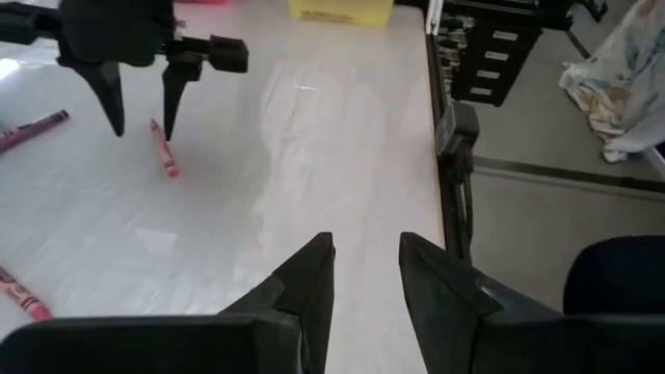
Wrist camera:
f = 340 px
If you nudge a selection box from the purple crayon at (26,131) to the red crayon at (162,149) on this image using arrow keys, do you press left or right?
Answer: right
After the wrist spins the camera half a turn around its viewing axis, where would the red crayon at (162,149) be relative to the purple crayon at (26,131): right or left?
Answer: left
